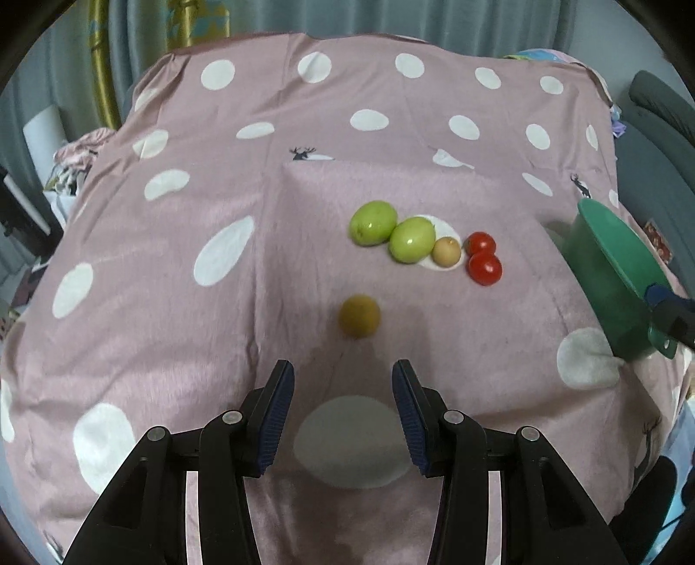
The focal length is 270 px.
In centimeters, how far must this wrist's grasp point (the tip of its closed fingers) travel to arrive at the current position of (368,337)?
5.3

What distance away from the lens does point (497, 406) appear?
0.493ft

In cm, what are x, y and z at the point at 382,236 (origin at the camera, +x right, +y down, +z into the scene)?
(3.1, -5.0, 21.7)

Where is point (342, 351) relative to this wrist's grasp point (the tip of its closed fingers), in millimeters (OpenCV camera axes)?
(-2, 1, 42)

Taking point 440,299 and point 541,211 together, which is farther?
point 541,211

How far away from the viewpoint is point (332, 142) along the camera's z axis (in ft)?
1.19

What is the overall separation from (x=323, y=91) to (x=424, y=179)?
12.67 inches

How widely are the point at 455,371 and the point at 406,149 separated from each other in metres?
0.34

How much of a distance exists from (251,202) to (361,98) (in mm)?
366

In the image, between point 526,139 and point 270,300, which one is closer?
point 270,300

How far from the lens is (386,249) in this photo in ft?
0.76

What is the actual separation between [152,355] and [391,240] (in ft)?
0.68

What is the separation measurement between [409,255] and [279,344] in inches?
4.79

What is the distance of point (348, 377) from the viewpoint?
16.2 centimetres

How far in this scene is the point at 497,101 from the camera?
41.2 centimetres

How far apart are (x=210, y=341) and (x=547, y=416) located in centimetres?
23.2

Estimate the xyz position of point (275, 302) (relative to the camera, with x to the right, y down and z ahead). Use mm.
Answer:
(-45, 4, 168)

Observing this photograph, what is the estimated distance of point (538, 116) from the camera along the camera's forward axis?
39.8 centimetres

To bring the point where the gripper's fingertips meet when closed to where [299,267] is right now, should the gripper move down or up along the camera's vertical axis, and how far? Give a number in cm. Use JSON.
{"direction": "up", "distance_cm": 5.7}

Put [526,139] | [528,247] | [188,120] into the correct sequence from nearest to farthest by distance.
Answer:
1. [528,247]
2. [188,120]
3. [526,139]

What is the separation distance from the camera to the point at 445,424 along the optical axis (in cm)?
7.2

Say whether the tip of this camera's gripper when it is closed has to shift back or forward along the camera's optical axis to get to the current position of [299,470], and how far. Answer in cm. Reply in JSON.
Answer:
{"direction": "back", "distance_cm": 2.8}

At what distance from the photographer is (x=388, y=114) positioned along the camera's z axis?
1.341ft

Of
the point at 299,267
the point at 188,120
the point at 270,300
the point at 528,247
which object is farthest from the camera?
the point at 188,120

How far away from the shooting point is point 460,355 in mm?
175

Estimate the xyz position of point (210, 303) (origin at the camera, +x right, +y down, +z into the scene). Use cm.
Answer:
(-9.8, 0.5, 17.6)
